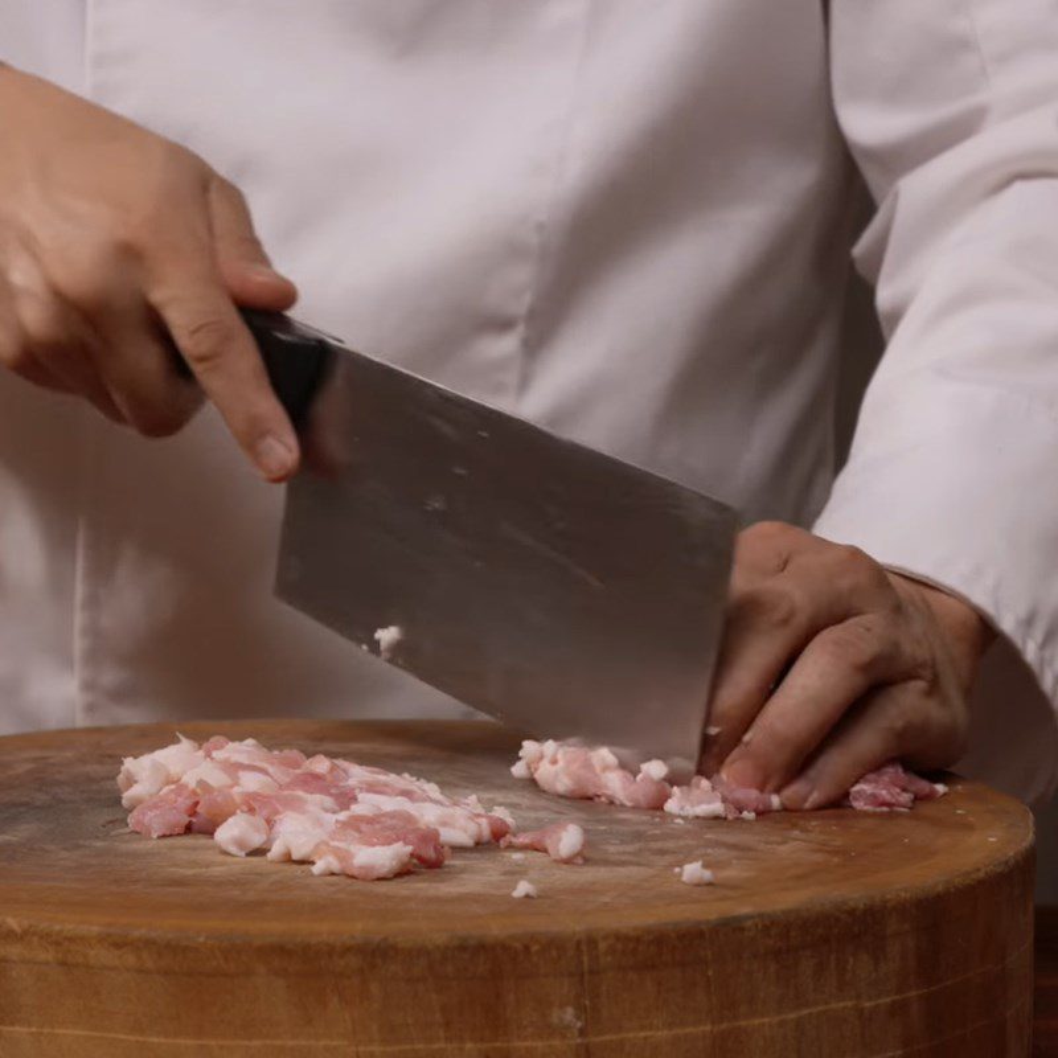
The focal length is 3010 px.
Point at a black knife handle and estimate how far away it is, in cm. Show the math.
Pixel: (283, 359)
Edge pixels: (171, 340), (325, 373)
Size in pixels = √((325 − 171)² + (373 − 340)²) = 157 px
Real size ≈ 6.2 cm
Depth = focal length × real size ÷ size in pixels = 3010 × 6.2 ÷ 157 = 118.9 cm
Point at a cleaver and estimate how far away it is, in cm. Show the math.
Pixel: (497, 553)
Edge pixels: (244, 315), (708, 692)
Size in pixels = √((708 − 244)² + (692 − 315)²) = 598 px
Real size ≈ 23.1 cm
Depth = focal length × real size ÷ size in pixels = 3010 × 23.1 ÷ 598 = 116.3 cm
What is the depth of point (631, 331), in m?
1.38
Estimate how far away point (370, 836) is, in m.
1.02
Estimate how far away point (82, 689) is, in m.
1.35
